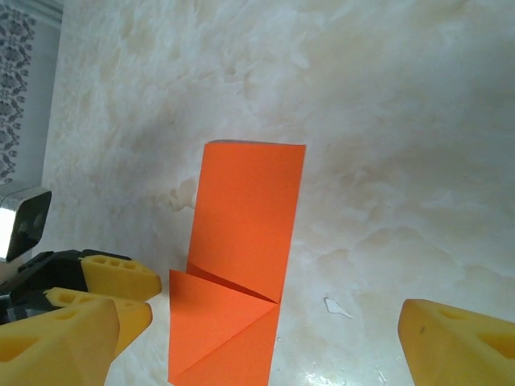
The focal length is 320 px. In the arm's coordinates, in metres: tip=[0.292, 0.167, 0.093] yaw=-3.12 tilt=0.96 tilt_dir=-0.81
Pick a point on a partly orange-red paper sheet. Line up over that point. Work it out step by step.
Partly orange-red paper sheet: at (226, 297)
Spot straight below the gripper: (377, 293)
Offset right in the image ≈ -0.108 m
Offset up in the image ≈ -0.010 m
Image right, in the arm's axes = (cos(yaw), sin(yaw)) = (cos(-3.12), sin(-3.12)) = (-1.000, -0.022)
Image up, in the arm's axes = (-sin(yaw), cos(yaw)) = (0.022, -1.000)
Move = offset right × image right + offset up × image up = -0.108 × (-1.000, -0.022) + (-0.010) × (0.022, -1.000) = (0.108, 0.012) m
Target = tip + move = (0.292, 0.167) + (0.108, 0.012) = (0.400, 0.179) m
Distance to move = √(0.108² + 0.012²) = 0.109 m
Lined up to begin with (within 0.02 m)? 0.109 ≥ 0.02, so no
